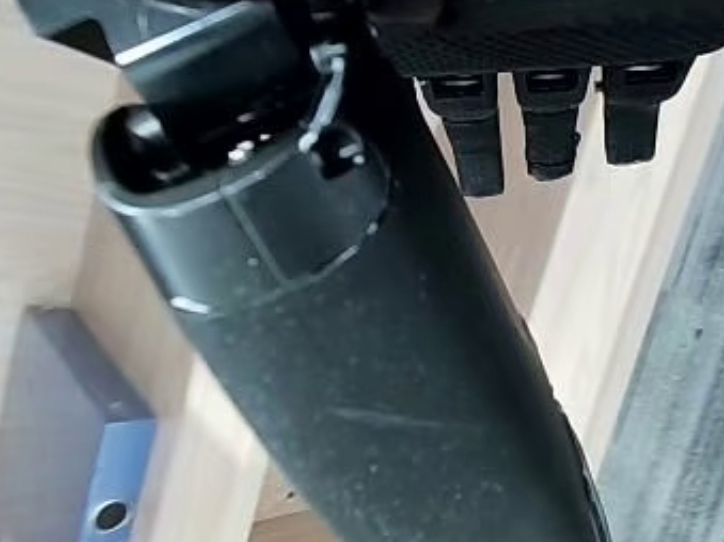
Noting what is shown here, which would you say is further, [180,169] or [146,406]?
[146,406]

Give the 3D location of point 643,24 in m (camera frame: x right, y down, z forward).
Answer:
(0.029, -0.025, 0.061)

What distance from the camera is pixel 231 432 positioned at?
0.426 metres

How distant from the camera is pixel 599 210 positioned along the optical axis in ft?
2.183

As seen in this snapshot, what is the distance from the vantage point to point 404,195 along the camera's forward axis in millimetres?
66

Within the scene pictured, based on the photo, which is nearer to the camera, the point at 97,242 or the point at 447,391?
the point at 447,391

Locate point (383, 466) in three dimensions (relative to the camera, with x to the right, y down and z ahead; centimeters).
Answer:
(0.3, 2.1, 7.3)

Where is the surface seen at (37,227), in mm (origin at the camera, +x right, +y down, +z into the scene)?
(-269, -39, 607)

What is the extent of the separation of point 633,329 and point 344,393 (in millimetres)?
662

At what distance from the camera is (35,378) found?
59.0 centimetres

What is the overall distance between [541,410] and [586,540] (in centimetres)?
2.0

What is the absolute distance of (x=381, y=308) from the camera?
6.6 centimetres

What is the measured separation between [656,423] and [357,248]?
0.709 m

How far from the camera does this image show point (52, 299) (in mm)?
635

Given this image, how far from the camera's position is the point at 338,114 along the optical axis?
0.199ft

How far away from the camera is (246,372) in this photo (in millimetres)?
70

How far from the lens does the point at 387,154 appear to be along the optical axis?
6.4 centimetres

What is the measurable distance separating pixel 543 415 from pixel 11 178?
1.962 feet

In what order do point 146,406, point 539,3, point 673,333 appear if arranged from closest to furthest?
point 539,3, point 146,406, point 673,333

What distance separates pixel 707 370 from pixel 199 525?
498mm

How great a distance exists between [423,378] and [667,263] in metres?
0.676

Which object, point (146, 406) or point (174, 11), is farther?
point (146, 406)

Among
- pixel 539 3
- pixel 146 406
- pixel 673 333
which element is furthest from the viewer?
pixel 673 333
